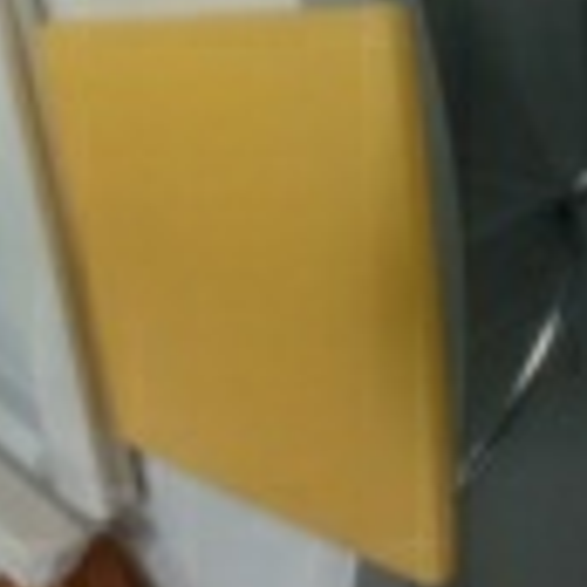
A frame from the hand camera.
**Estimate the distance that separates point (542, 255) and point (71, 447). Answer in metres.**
0.098

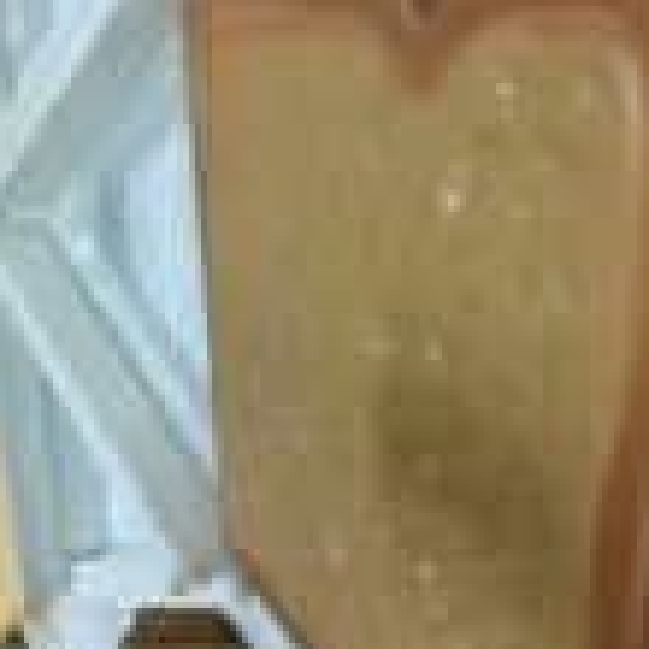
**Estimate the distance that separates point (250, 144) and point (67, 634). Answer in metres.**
0.189

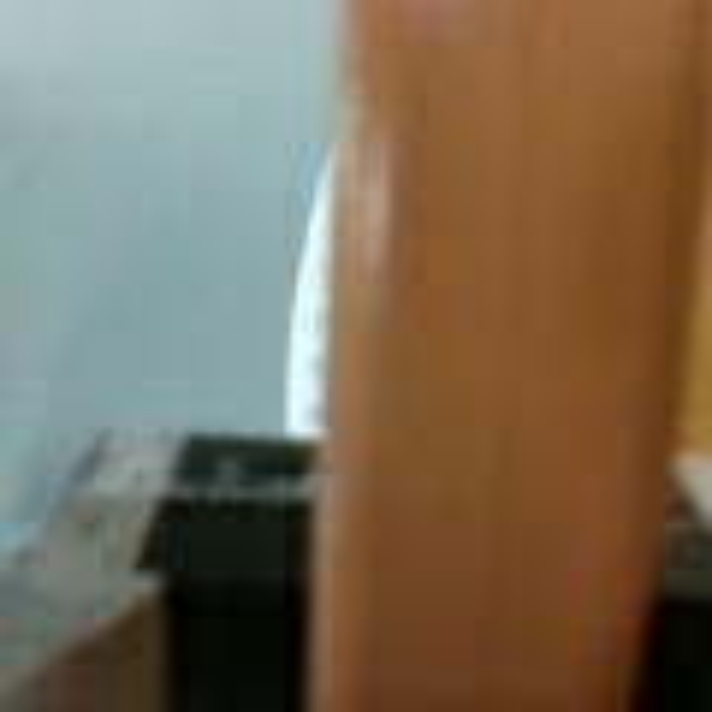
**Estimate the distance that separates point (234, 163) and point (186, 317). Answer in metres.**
0.043

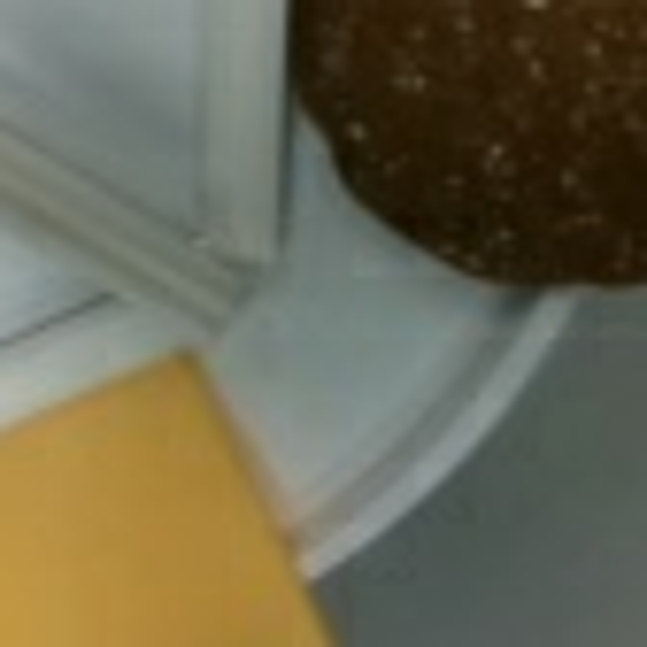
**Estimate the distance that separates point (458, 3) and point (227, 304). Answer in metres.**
0.051

